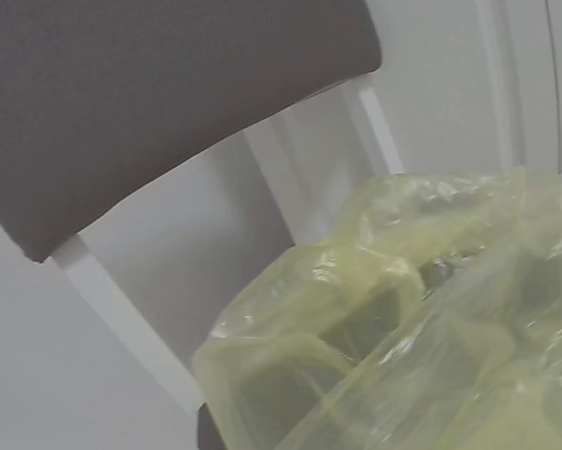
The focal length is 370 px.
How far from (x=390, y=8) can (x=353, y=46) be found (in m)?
0.081

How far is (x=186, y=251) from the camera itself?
68.2cm

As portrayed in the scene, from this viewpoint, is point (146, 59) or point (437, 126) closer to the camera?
point (146, 59)

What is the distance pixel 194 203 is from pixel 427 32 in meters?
0.479

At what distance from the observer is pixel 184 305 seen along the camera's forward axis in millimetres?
665

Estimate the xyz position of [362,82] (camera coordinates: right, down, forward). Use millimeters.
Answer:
(90, -166, 419)

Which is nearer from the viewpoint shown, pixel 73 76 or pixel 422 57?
pixel 73 76

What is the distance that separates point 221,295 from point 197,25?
548 mm

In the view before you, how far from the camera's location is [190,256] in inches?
27.04

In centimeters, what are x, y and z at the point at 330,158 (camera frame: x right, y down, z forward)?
(6.8, -9.3, 51.7)

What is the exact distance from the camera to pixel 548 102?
15.00 inches

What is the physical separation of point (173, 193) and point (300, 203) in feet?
0.805

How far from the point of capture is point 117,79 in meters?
0.241

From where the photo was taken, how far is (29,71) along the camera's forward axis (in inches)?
8.17

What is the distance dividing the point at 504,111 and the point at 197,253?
555 mm

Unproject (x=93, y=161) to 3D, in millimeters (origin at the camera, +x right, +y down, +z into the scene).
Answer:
(-124, -47, 236)

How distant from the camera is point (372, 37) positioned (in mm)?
390

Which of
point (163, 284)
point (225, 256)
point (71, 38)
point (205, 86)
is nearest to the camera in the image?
point (71, 38)

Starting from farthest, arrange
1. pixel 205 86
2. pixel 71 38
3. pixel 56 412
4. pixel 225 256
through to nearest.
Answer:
pixel 225 256
pixel 56 412
pixel 205 86
pixel 71 38

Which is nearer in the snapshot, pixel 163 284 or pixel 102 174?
pixel 102 174

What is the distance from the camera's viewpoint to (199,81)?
0.277 meters

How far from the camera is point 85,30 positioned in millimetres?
226

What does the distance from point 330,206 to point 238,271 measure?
0.295 metres
